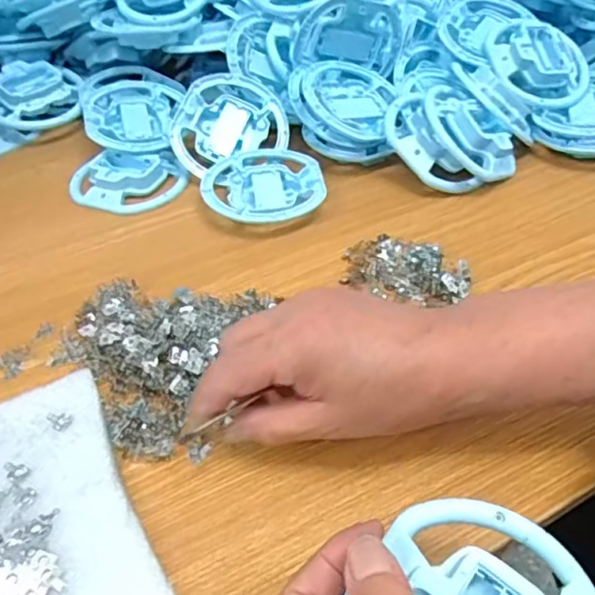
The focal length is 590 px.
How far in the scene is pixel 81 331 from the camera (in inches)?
15.69

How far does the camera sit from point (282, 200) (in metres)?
0.502

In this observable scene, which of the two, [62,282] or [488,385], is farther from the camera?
[62,282]

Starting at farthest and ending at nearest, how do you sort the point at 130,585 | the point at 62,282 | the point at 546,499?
the point at 62,282 → the point at 546,499 → the point at 130,585

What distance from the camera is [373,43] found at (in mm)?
577

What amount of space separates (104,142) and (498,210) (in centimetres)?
35.6

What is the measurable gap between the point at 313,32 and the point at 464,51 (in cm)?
15.0

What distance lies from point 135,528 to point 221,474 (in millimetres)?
52

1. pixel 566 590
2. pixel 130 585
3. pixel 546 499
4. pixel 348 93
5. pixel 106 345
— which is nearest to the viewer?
pixel 566 590

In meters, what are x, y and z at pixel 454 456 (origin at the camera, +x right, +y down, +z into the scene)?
(0.087, 0.088, 0.327)

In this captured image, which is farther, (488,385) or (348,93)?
(348,93)

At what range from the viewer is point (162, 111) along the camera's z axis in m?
0.594

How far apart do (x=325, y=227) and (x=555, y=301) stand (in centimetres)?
24.0

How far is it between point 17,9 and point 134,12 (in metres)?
0.119

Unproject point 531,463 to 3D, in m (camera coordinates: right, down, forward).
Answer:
(0.129, 0.091, 0.324)

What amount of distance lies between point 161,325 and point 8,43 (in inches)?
16.26

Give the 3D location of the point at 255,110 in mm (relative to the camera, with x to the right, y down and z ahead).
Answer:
(-39, -178, 560)

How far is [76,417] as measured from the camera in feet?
1.124

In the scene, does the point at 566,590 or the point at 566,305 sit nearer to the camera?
the point at 566,590

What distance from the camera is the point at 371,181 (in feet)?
1.770

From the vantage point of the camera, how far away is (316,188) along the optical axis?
49.7cm

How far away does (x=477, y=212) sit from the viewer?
500 mm

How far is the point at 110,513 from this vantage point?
301 mm
